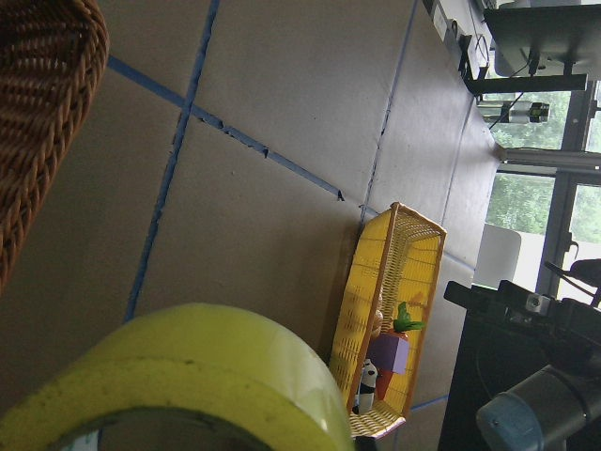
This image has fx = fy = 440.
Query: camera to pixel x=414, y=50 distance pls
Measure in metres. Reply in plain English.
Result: Pixel x=414, y=50 sits 0.805 metres from the camera.
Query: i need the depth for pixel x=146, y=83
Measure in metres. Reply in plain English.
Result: The camera depth at pixel x=146, y=83 is 0.384 metres.
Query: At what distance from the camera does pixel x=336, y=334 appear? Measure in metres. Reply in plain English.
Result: Pixel x=336, y=334 has a depth from the camera of 0.718 metres.
